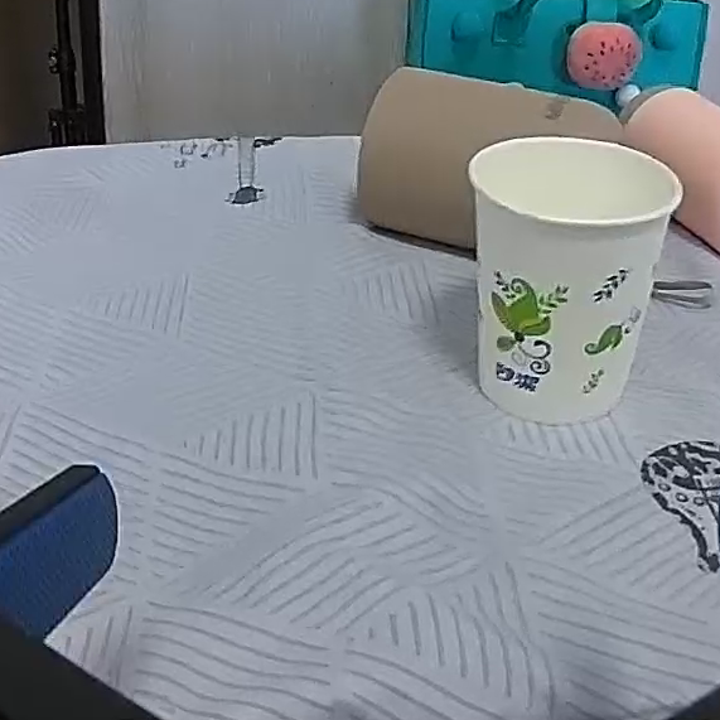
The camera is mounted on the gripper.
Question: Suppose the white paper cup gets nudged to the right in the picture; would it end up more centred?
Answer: no

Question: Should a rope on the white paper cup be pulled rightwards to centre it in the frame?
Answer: no

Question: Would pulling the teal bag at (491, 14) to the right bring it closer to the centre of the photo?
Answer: no

